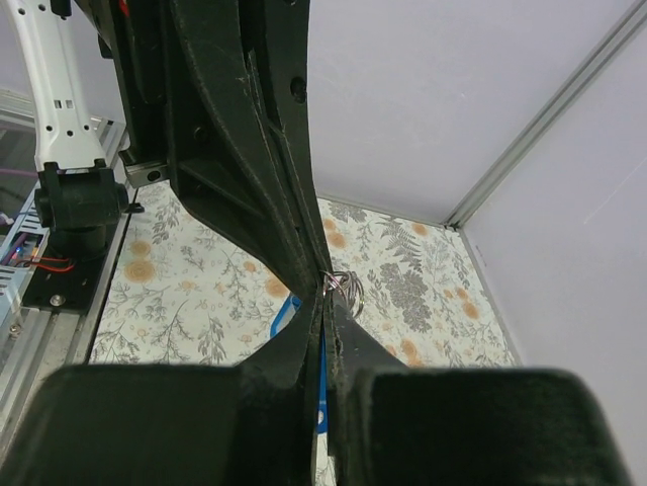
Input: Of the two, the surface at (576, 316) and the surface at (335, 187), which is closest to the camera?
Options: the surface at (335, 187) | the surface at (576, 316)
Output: the surface at (576, 316)
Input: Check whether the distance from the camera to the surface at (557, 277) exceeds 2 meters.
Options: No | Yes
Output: No
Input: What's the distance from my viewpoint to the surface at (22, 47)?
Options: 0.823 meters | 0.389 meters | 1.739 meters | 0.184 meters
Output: 0.389 meters
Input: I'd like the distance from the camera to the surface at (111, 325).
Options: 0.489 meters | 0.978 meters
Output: 0.489 meters
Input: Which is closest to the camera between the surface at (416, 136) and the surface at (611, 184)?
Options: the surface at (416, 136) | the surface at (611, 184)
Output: the surface at (611, 184)
